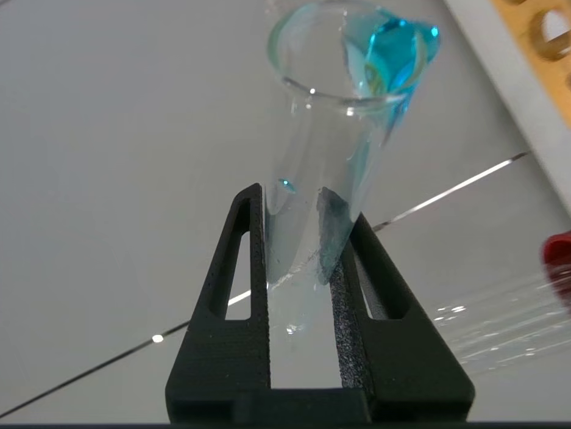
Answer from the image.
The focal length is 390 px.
Estimate the distance between the camera and pixel (70, 340).

Around 0.39 m

camera to pixel (182, 116) distance pls

Around 0.39 m

In this picture, how far from the camera is pixel (56, 166)?

Around 0.39 m

how far is pixel (482, 115) from pixel (453, 141) in real life

Around 0.04 m

does pixel (326, 324) exceed 0.82 m in distance from the camera
True or false?

False

What's the distance to pixel (482, 115) from the camera position?

Around 0.39 m

Depth estimate for pixel (453, 141), please.

Around 0.39 m

